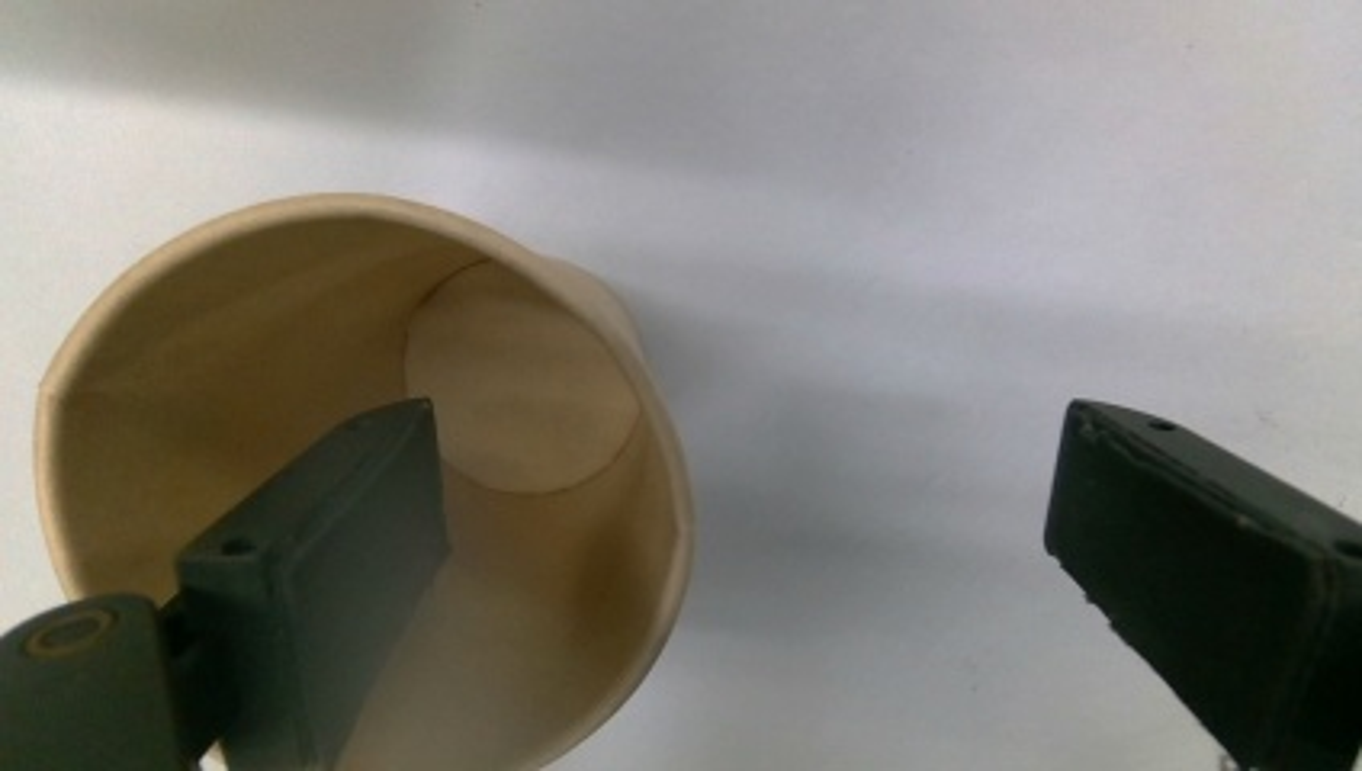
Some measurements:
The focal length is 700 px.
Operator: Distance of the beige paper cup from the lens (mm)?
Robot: I'd say 103 mm.
